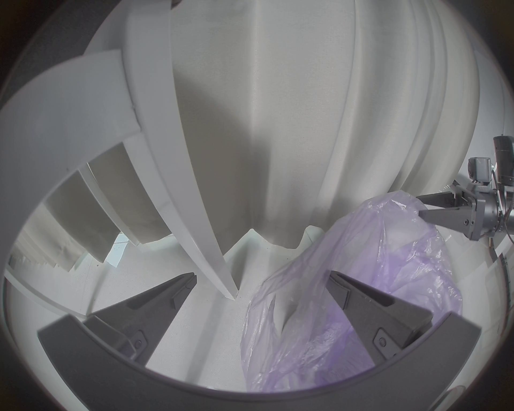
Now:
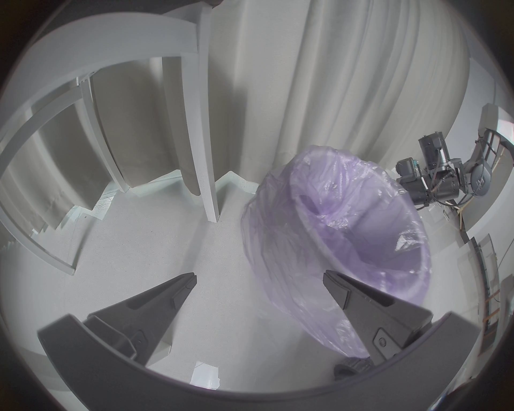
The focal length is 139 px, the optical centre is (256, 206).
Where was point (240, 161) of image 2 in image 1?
[264, 222]
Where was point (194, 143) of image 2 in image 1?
[194, 258]
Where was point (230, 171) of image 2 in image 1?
[251, 229]
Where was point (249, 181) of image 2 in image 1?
[273, 244]
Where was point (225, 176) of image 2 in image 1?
[245, 236]
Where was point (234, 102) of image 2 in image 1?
[253, 153]
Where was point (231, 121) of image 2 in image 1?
[250, 177]
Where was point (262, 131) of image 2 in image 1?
[293, 194]
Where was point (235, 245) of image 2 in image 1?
[258, 329]
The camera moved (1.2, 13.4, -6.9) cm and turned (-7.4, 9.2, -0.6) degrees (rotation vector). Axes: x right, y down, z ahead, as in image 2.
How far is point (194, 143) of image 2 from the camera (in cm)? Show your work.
Match in image 1: (194, 258)
Lens distortion: too large to triangulate
Depth by eye ≈ 19.3 cm
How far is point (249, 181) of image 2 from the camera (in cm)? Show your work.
Match in image 1: (273, 244)
Lens distortion: small
Corrected for the turn = (273, 244) rotated by (7.4, -9.2, 0.6) degrees = (250, 225)
Parallax in y = 225 − 181 = 44 px
Pixels from centre = 225 − 206 = 19 px
Depth = (focal length × move down − pixels from centre × move ahead) ÷ parallax = (139 × 13.4 − 19 × (-6.9)) ÷ 44 = (1862.6 − (-131.1)) ÷ 44 = 1993.7 ÷ 44 = 45.3 cm
